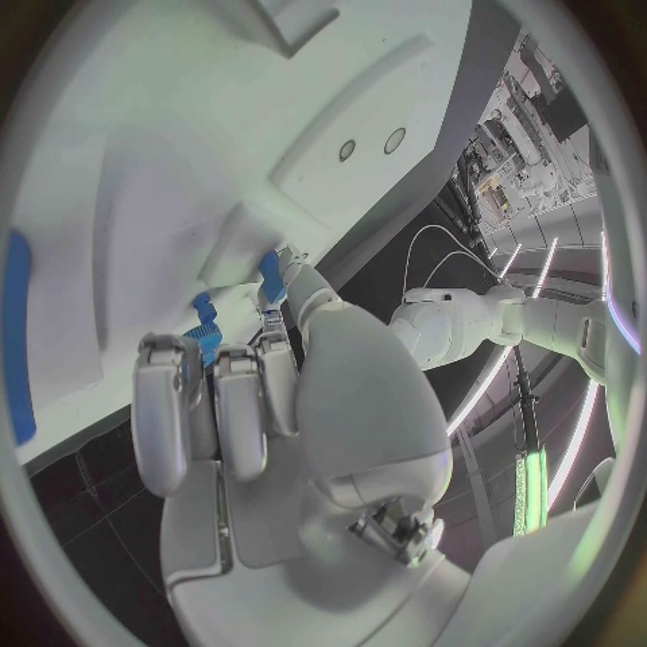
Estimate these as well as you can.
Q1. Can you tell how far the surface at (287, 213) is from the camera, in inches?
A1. 4.5 inches

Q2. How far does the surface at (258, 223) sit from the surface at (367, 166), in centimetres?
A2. 9.0 centimetres

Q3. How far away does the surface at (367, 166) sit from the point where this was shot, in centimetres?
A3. 11.7 centimetres

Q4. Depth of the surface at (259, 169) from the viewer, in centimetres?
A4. 7.3 centimetres

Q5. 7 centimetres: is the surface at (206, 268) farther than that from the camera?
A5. yes

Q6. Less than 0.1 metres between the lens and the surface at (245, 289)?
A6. no

